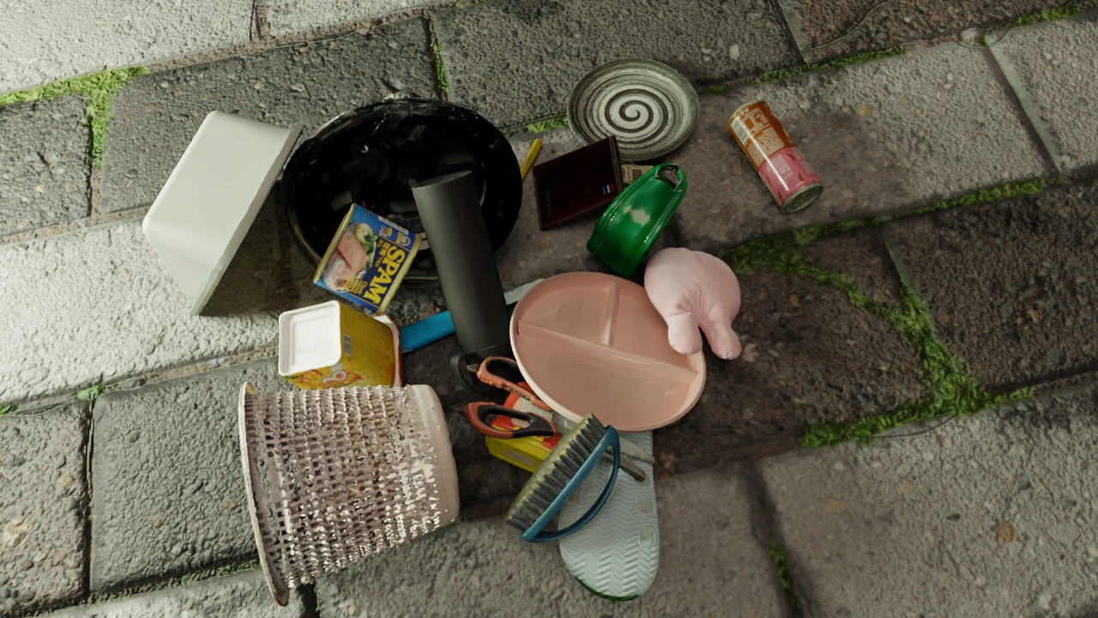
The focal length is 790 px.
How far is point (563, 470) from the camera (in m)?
0.755
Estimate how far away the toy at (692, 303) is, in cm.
92.4
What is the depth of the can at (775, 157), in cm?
101.0
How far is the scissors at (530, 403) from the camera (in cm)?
83.4
